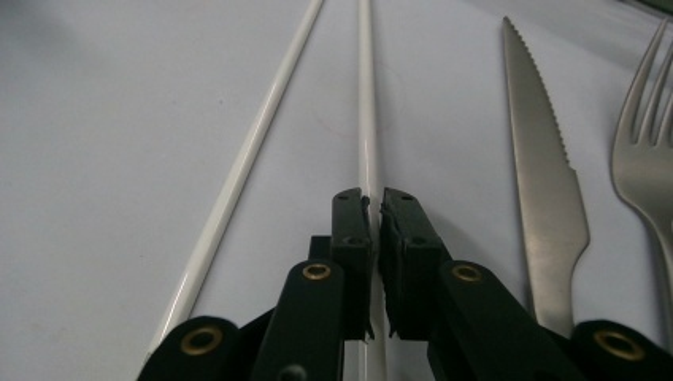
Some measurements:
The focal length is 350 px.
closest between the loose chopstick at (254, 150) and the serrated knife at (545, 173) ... serrated knife
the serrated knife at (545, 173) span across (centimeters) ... 1.9
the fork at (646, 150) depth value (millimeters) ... 121
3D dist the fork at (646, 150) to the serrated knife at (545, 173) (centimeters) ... 3.7
